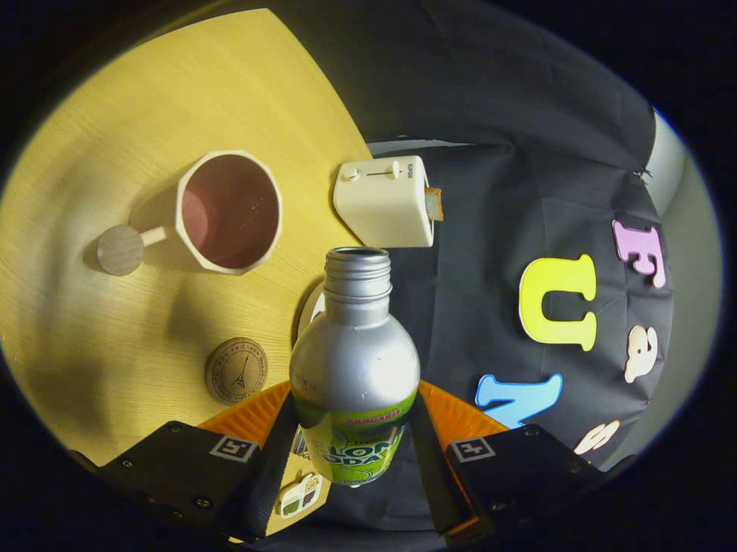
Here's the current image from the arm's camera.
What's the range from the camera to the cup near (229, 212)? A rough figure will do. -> Approximately 18 centimetres.
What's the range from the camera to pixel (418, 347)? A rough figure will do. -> Approximately 66 centimetres.
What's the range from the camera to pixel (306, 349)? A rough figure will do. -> Approximately 10 centimetres.
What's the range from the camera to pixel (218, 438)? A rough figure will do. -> Approximately 6 centimetres.
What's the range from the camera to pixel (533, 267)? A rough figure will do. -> Approximately 66 centimetres.
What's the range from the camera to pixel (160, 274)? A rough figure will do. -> Approximately 16 centimetres.
